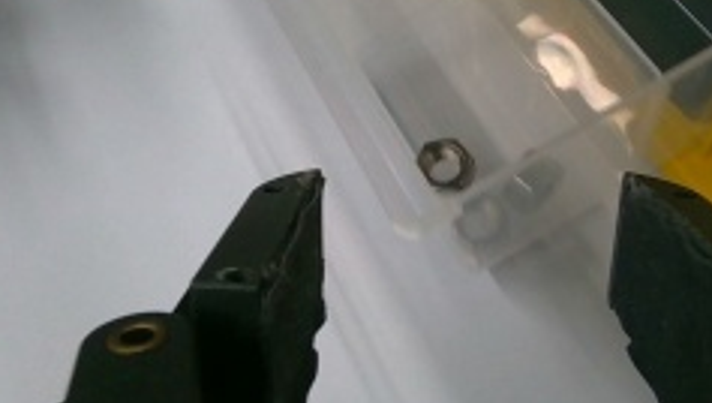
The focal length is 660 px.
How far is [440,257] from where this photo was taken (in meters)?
0.266

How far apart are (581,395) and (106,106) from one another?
0.257 metres

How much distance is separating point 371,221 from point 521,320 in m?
0.074

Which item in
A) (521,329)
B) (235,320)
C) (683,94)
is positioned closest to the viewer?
(235,320)

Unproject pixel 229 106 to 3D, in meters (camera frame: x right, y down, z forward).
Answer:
(-0.060, -0.046, 0.317)

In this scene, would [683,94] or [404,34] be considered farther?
[404,34]

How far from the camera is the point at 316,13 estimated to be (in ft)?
0.657

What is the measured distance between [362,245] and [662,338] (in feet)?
0.642

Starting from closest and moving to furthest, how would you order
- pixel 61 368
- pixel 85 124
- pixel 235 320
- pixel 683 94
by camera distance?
pixel 235 320 → pixel 683 94 → pixel 61 368 → pixel 85 124

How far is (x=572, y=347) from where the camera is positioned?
0.242 metres

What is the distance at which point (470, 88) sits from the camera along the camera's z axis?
0.289 m

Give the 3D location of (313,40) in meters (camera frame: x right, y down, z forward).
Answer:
(-0.012, -0.049, 0.197)

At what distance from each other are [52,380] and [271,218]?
0.241 meters

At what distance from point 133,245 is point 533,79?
193 millimetres

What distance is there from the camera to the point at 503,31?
0.289 m

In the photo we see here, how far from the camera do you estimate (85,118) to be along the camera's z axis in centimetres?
33.4

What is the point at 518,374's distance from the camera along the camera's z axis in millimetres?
243

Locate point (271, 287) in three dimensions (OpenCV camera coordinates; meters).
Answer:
(-0.009, 0.009, 0.075)

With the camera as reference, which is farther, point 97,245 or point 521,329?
point 97,245

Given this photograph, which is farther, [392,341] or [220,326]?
[392,341]

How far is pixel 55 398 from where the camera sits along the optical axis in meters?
0.284

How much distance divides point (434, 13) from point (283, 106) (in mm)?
84

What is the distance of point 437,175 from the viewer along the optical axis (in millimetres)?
276
